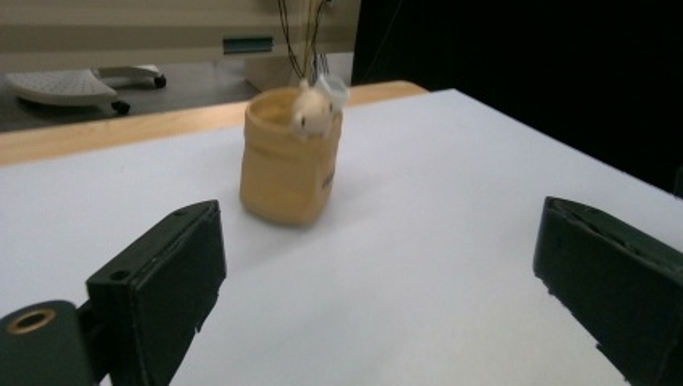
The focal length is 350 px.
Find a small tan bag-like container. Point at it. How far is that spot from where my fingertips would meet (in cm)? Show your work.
Where the fingertips would meet: at (373, 213), depth: about 11.2 cm
Small tan bag-like container: at (287, 164), depth: about 23.2 cm
Forward = object depth - fingertip depth = 23.2 - 11.2 = 12.0 cm
Right of the fingertips: about -4.6 cm
Down from the fingertips: about -2.5 cm
Distance = sqrt(forward^2 + right^2 + down^2) = sqrt(12.0^2 + (-4.6)^2 + (-2.5)^2) = 13.1 cm
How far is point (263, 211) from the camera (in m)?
0.252
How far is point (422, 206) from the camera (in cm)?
31.1
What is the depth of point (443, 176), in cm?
35.9
